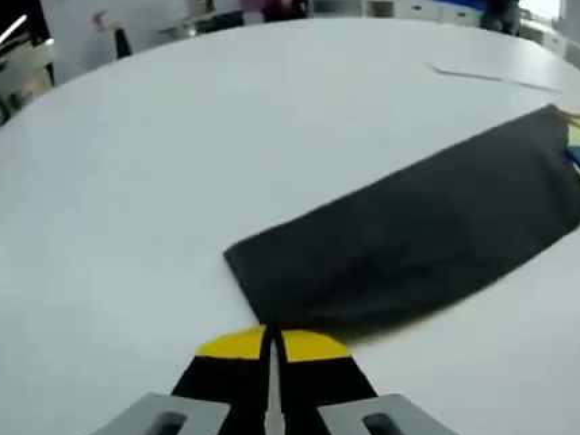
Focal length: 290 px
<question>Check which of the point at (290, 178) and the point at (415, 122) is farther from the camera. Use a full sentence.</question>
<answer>As for the point at (290, 178) and the point at (415, 122), the farther away is the point at (415, 122).</answer>
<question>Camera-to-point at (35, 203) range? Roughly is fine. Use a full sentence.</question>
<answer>The distance from the camera to the point at (35, 203) is 26 cm.</answer>
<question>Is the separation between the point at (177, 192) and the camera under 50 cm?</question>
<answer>Yes.</answer>
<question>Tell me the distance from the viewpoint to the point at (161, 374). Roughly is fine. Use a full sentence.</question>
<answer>Judging by eye, the point at (161, 374) is 12 cm from the camera.</answer>
